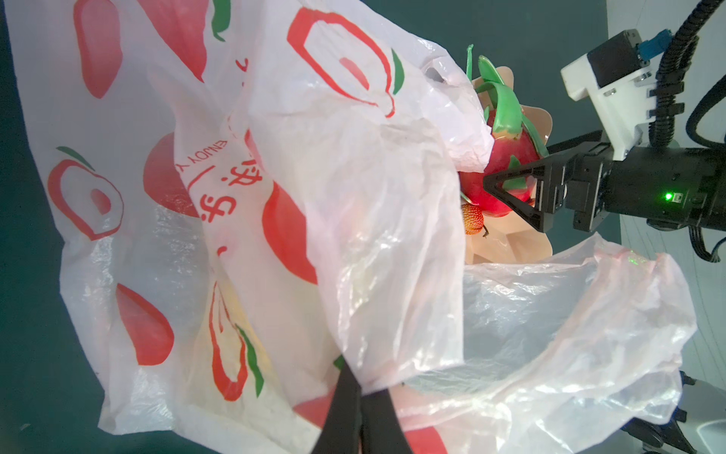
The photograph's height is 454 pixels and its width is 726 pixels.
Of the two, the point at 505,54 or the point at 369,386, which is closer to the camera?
the point at 369,386

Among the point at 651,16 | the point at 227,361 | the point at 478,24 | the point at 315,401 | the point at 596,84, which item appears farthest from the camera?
the point at 651,16

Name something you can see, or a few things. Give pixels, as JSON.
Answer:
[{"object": "plastic bag", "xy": [353, 197]}]

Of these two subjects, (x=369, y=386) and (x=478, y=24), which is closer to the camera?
(x=369, y=386)

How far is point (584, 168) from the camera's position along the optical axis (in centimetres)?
21.7

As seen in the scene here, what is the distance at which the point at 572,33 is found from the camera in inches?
19.78

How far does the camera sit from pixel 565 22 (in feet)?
1.61

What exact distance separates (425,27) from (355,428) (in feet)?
1.35

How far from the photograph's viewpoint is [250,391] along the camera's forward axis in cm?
12.8

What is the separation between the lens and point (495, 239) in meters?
0.35

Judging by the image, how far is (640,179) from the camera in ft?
0.67

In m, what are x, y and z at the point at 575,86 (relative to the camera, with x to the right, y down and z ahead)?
(0.181, -0.106, 0.207)

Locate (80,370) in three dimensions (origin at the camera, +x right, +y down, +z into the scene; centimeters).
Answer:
(-20.4, 10.2, 18.8)

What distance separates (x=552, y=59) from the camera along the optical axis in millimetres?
469

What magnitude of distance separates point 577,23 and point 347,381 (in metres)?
0.76

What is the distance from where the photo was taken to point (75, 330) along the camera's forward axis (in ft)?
0.61

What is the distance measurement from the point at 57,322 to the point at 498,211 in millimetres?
402

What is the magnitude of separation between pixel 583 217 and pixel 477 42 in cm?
29.7
